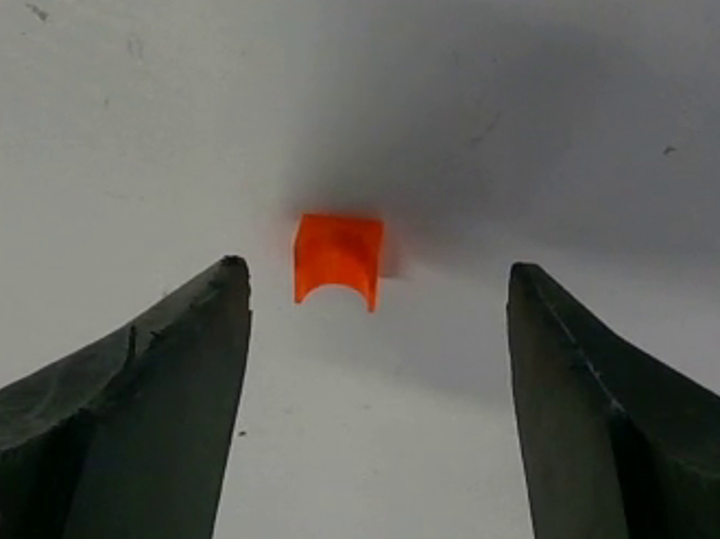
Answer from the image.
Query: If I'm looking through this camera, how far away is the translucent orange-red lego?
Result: 161 mm
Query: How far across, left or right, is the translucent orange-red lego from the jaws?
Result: left 8 mm
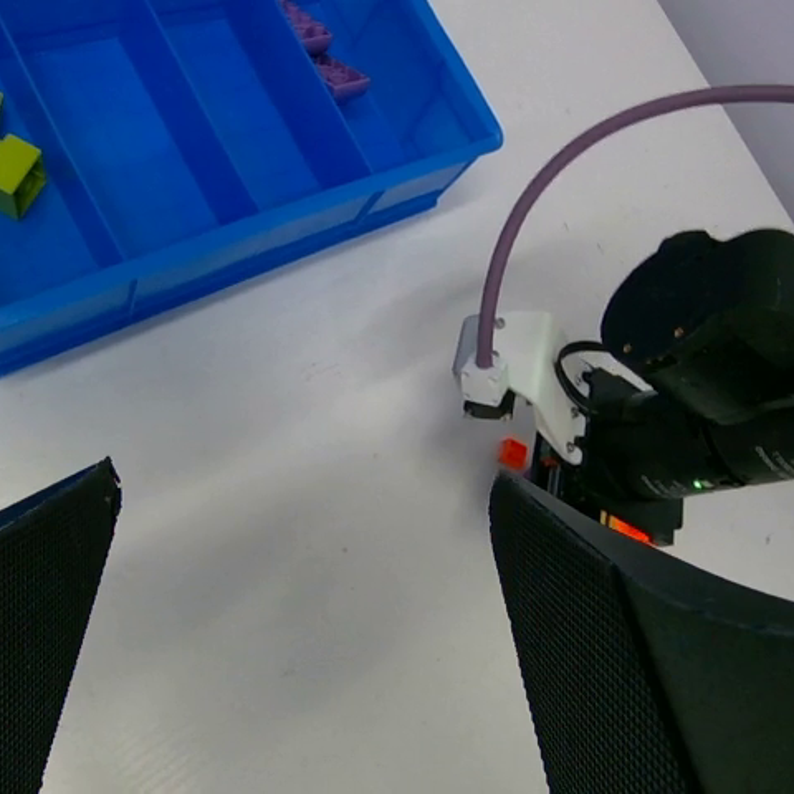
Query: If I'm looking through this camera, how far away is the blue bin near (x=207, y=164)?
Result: 395 mm
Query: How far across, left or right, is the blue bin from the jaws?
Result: left 70 mm
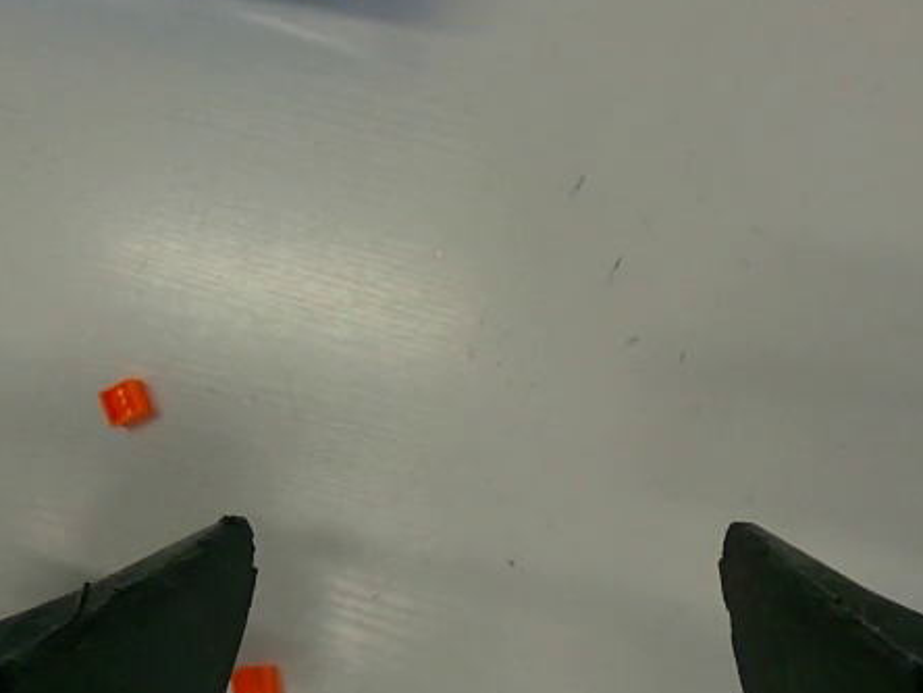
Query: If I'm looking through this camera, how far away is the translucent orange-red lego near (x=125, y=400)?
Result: 344 mm
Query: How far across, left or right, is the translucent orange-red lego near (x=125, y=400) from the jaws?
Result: left 160 mm
